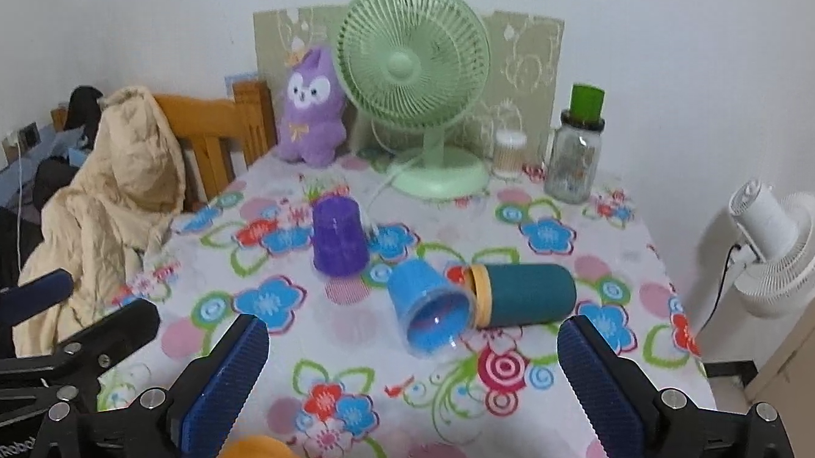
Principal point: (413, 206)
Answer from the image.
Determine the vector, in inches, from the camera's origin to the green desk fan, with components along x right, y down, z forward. 0.1, -7.9, 17.1
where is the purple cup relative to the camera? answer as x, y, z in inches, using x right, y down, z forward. -3.1, 0.9, 15.7
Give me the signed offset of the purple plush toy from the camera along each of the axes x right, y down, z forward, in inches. -7.0, -6.0, 25.3
